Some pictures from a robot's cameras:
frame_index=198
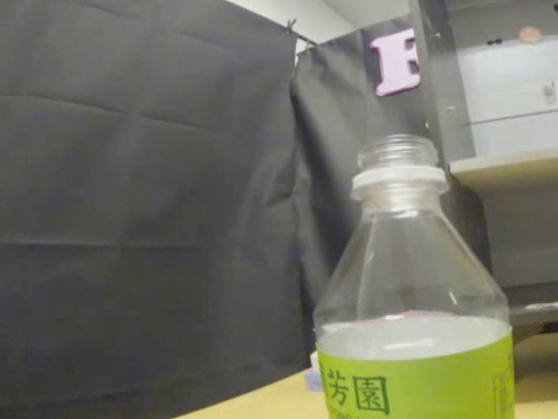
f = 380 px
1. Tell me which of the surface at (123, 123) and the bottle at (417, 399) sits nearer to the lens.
bottle at (417, 399)
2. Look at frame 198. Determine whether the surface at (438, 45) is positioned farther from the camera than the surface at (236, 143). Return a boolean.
false
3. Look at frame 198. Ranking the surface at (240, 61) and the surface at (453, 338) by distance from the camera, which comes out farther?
surface at (240, 61)
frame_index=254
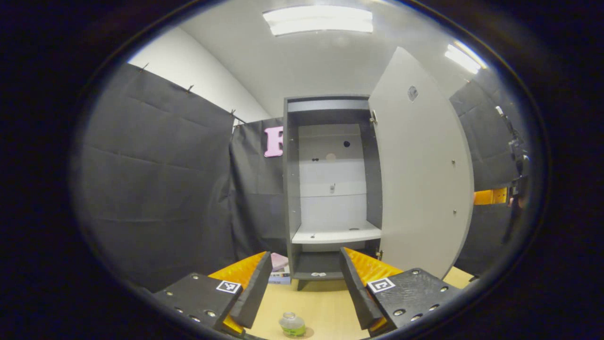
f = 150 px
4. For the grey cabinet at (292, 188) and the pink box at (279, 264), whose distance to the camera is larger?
pink box
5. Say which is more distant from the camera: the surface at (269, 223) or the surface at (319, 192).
surface at (269, 223)
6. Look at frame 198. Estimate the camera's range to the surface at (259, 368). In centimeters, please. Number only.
104.3
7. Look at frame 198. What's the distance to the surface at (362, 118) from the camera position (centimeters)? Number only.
129.7
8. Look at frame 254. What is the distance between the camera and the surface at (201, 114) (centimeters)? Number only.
102.1
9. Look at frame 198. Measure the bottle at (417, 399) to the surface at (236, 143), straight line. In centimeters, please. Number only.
125.8
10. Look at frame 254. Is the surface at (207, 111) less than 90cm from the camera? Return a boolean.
false
